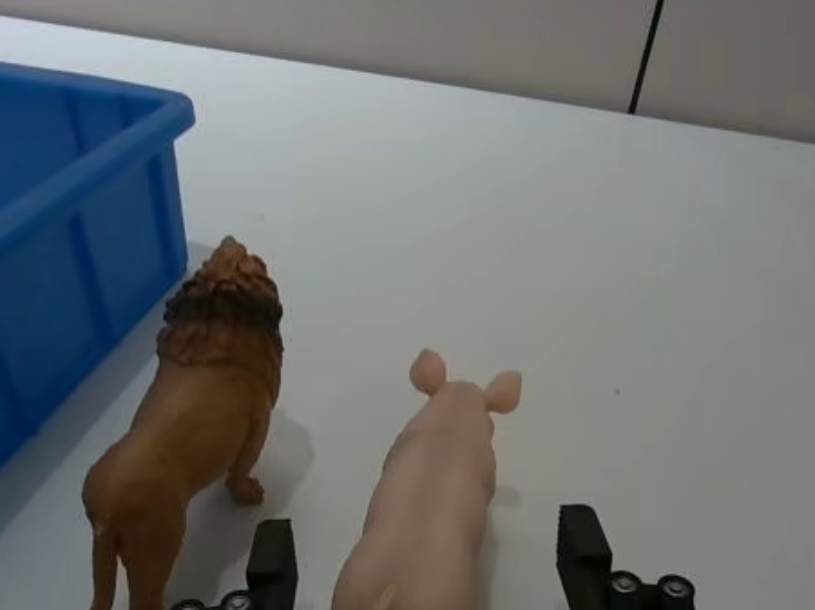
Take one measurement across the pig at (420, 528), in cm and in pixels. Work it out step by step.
Actual size ≈ 2.7 cm
Endpoints: (366, 515), (480, 543)
Apparent size = √((480 − 366)² + (543 − 515)²) = 117 px
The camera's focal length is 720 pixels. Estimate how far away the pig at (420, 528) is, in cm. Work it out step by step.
Depth = focal length × actual size / apparent size = 720 × 2.7 / 117 = 16.6 cm
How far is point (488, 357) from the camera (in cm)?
27.6
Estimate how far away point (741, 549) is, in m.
0.21
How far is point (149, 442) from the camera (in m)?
0.17
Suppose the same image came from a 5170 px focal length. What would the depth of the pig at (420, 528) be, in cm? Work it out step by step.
Depth = focal length × actual size / apparent size = 5170 × 2.7 / 117 = 119.3 cm
